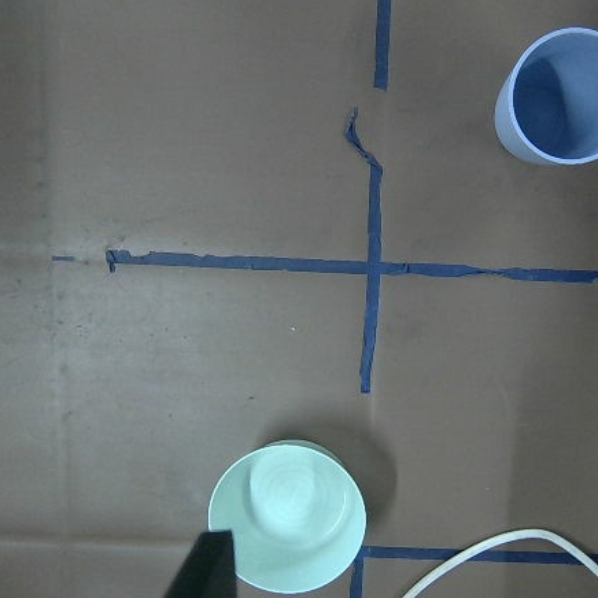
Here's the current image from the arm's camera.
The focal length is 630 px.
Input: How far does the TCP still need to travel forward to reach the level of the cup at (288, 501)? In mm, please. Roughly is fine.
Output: 351 mm
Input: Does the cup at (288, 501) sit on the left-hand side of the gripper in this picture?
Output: yep
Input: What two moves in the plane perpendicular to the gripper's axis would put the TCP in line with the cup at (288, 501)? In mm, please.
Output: left 87 mm / down 130 mm
